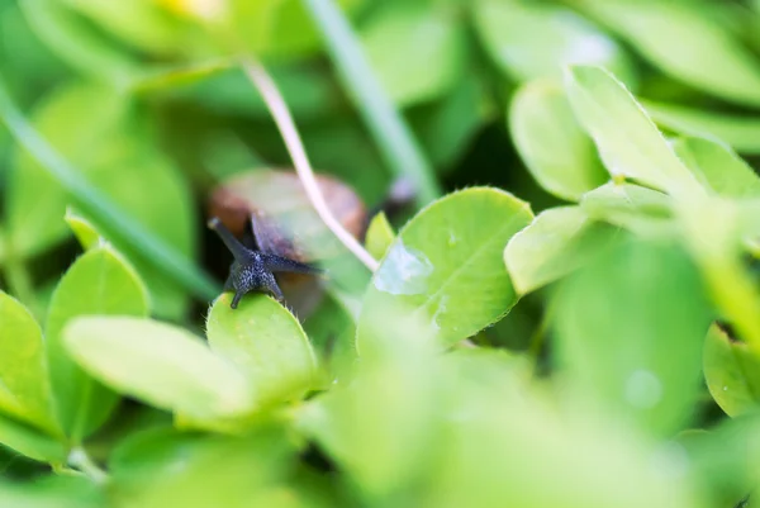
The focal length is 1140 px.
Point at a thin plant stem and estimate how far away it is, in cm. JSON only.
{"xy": [303, 157], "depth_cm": 14.4}
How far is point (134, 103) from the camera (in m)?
0.167
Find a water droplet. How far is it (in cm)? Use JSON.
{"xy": [403, 271], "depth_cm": 11.6}
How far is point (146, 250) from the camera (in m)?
0.142
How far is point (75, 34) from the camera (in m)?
0.165
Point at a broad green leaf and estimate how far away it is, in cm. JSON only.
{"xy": [110, 174], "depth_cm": 15.9}
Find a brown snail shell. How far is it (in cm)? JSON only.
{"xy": [289, 222], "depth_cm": 14.1}
